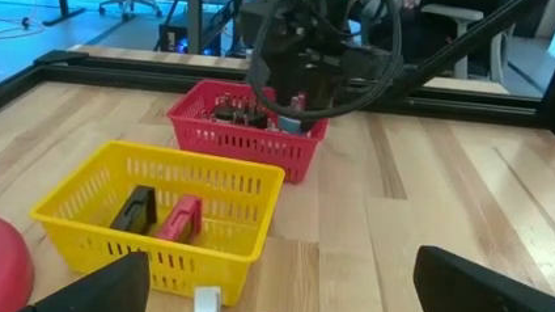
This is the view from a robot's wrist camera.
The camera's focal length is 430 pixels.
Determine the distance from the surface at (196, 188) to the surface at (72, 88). Close to 36.4 centimeters.
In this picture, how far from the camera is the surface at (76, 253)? Roughly 27.5 centimeters.
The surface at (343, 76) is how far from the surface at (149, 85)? 34.1 centimeters
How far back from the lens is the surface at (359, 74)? I'd estimate 37.3 centimeters.
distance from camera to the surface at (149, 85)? It's roughly 62.0 centimeters from the lens.
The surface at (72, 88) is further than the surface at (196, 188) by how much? The surface at (72, 88) sits 25.3 centimeters further back.
